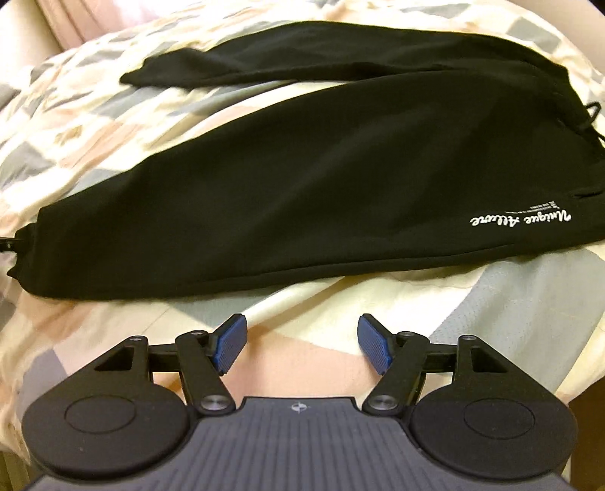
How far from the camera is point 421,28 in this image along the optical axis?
1.301 feet

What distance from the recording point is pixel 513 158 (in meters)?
0.20

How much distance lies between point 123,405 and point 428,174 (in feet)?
0.77

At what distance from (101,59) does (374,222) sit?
95.7 centimetres

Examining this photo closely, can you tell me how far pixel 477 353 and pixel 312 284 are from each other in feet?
0.39

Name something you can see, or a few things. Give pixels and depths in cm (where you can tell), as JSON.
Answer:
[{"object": "patchwork bedspread", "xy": [95, 125], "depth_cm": 38.1}, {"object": "drawstring", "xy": [590, 113]}]

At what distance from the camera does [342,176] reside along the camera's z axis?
0.21 metres

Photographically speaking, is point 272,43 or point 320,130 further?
point 272,43

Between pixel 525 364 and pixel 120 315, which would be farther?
pixel 120 315

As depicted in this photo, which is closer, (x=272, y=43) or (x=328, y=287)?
(x=328, y=287)

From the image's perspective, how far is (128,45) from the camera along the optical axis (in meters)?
0.59

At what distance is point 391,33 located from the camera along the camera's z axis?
0.35m

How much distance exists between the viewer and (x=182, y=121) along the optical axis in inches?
12.94

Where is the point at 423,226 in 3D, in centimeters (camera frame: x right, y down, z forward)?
(8.9, -2.3, 19.4)

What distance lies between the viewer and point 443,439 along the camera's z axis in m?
0.04

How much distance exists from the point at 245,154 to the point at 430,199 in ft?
0.51

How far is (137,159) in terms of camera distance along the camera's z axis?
0.31 m

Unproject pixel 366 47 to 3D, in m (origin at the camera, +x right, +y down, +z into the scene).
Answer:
(0.100, -0.324, 0.338)
